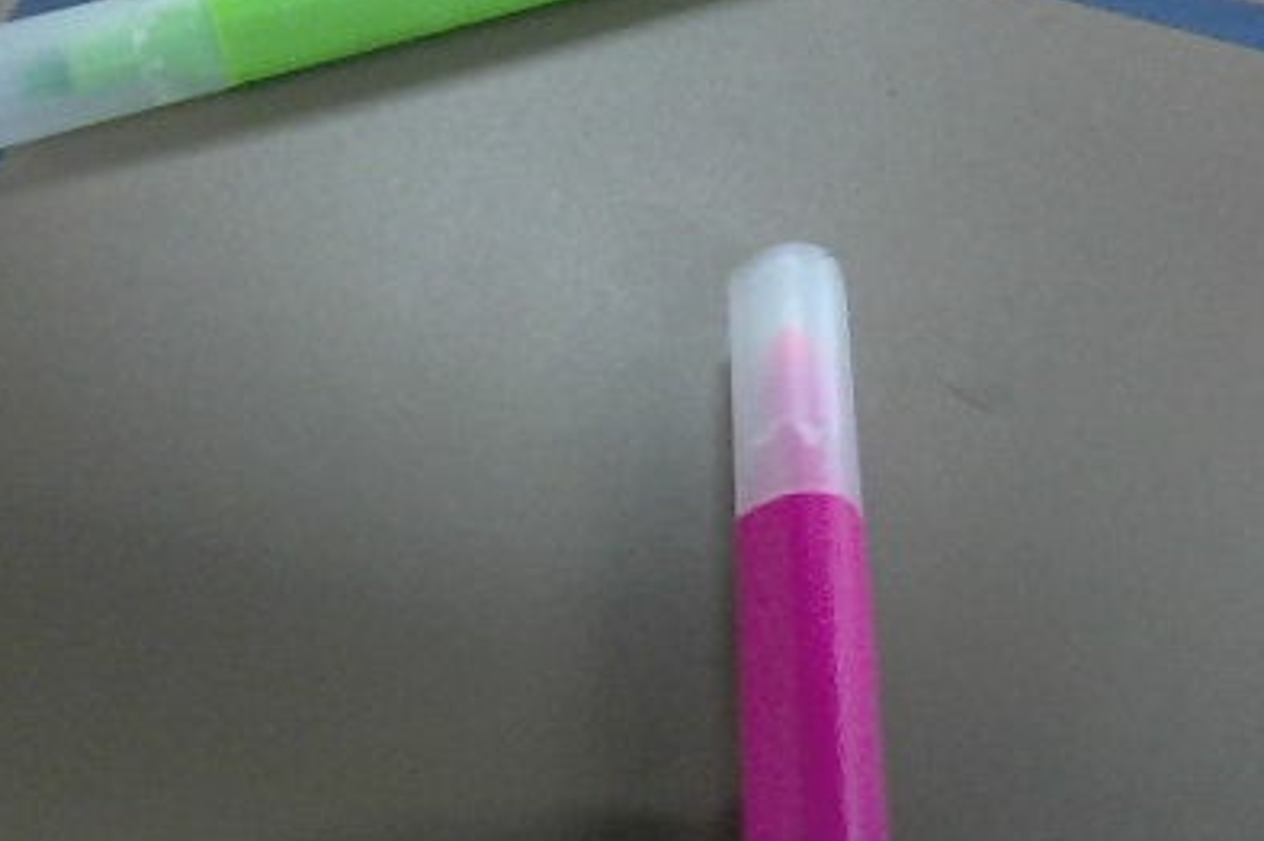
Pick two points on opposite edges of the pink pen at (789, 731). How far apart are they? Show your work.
Physical size ~ 1.4 cm
Endpoints: (741, 735), (876, 725)
Apparent size = sqrt((876 - 741)**2 + (735 - 725)**2) = 135 px
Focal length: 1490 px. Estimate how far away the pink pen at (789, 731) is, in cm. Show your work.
Depth = focal length * physical size / apparent size = 1490 * 1.4 / 135 = 15.5 cm
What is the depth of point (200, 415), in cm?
19.0
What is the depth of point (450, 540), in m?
0.185
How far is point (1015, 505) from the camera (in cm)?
19.6
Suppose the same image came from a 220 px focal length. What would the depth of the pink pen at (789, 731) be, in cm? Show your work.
Depth = focal length * physical size / apparent size = 220 * 1.4 / 135 = 2.3 cm
